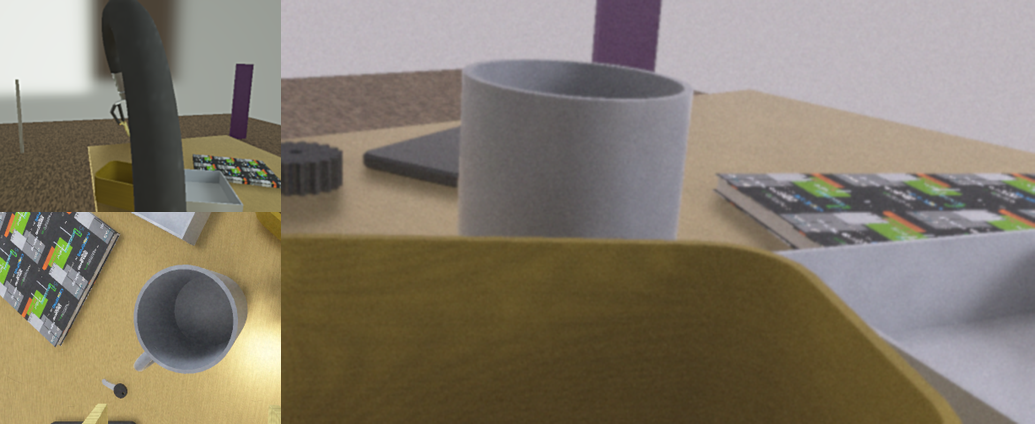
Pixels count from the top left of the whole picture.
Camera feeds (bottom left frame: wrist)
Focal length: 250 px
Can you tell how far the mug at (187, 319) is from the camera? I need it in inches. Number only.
10.7
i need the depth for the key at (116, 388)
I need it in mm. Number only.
324
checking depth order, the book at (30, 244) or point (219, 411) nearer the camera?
point (219, 411)
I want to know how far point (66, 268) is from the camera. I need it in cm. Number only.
32.9
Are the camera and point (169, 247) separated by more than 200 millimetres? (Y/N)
Y
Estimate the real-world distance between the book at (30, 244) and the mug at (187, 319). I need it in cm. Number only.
22.9
